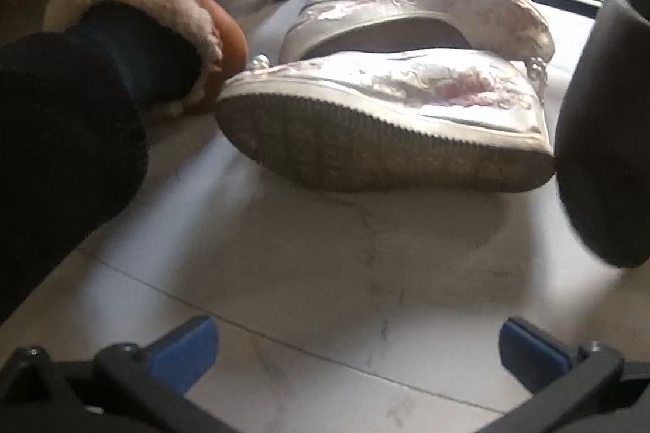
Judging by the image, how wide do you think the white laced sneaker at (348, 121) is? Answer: 3.6 in
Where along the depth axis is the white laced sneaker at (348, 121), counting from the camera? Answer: 10.1 in
